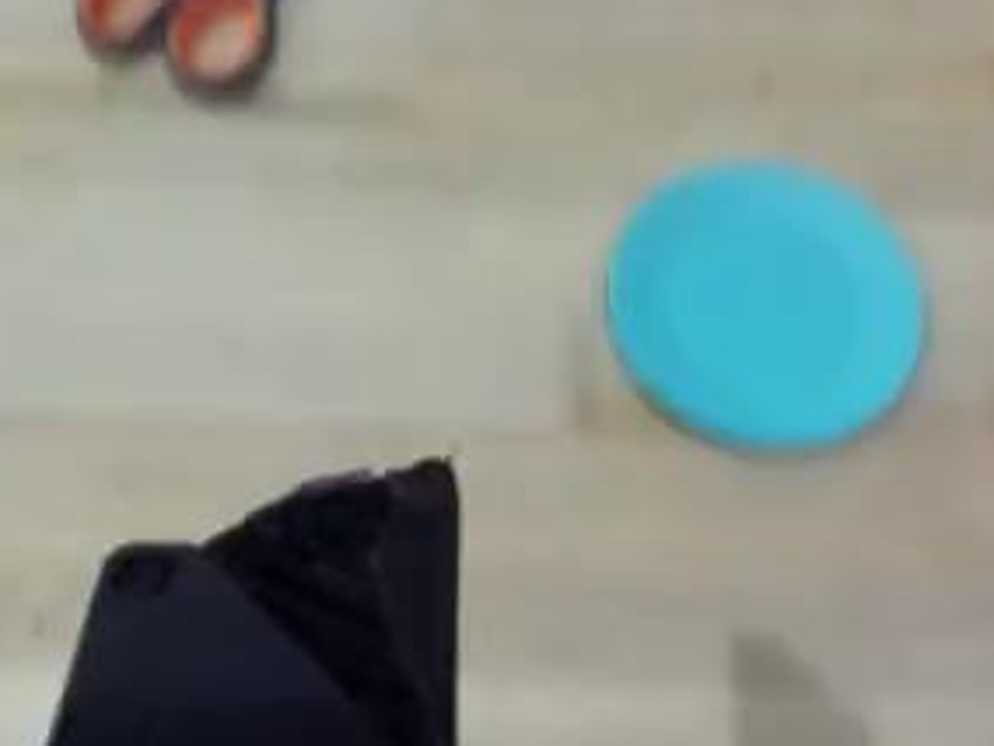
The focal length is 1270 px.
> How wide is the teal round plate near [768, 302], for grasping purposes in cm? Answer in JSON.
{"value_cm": 11.4}
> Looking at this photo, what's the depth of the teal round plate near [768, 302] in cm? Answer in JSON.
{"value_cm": 46.6}
